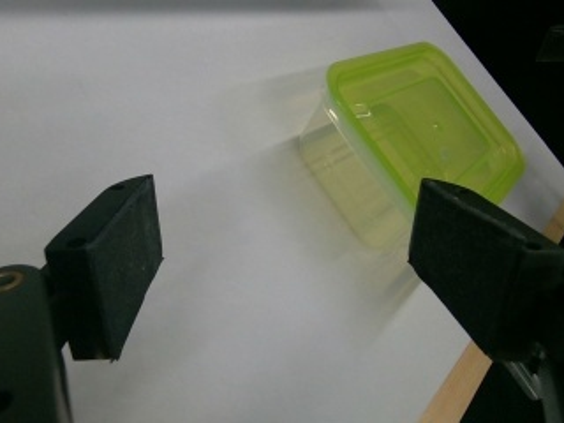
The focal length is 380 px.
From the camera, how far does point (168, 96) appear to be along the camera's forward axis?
0.192m

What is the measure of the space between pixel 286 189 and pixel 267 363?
91 millimetres

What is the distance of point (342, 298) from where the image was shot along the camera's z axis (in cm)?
19.3

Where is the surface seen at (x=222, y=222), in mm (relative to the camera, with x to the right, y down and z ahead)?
(-27, 5, 175)

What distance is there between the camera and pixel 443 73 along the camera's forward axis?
0.867ft

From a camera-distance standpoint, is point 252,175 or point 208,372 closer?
point 208,372

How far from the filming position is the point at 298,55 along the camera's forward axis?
0.892 feet

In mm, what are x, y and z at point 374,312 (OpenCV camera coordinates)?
(47, 52, 200)

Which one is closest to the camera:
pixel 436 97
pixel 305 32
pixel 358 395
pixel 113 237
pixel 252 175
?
pixel 113 237

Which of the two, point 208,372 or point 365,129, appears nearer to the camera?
point 208,372

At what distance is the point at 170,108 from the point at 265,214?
0.072m

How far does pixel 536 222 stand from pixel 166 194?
33.4 cm

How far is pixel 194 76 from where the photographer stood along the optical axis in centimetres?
20.8

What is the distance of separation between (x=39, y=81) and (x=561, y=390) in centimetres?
19.5

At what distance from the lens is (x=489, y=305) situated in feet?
0.263

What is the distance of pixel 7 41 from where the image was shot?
0.513 ft

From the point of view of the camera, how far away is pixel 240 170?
0.643 feet

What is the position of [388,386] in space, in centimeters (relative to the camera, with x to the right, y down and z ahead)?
(5.1, 8.4, 18.5)

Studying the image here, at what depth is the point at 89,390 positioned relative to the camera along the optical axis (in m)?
0.118

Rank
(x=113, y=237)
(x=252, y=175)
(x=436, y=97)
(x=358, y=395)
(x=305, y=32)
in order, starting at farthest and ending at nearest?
(x=305, y=32) → (x=436, y=97) → (x=252, y=175) → (x=358, y=395) → (x=113, y=237)

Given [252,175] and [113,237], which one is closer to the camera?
[113,237]

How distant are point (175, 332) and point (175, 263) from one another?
2.7cm

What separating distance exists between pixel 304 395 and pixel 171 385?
5.7 cm
